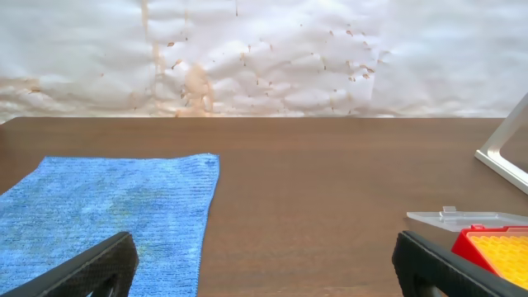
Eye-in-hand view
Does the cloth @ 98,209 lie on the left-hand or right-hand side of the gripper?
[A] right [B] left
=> [B]
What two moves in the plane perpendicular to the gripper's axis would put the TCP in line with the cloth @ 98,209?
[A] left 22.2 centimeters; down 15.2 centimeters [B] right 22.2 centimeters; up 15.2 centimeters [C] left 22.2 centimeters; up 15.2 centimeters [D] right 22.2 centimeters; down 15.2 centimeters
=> [A]
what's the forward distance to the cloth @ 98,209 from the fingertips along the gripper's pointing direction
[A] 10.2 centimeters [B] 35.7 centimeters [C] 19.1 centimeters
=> [C]
